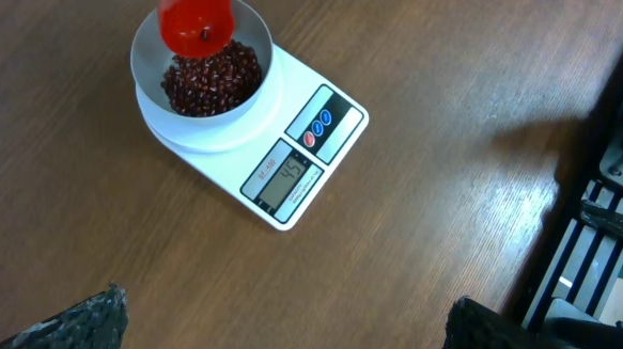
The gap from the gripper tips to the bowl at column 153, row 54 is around 303 millimetres.
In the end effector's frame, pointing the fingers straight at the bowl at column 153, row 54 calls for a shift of 128 millimetres to the left and 47 millimetres up.
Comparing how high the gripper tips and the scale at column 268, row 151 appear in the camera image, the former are lower.
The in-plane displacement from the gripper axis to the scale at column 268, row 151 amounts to 23 millimetres to the left and 41 millimetres down.
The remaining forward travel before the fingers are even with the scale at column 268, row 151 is 255 millimetres.
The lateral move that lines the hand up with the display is 8 millimetres to the left.
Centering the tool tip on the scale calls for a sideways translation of 23 millimetres to the left.
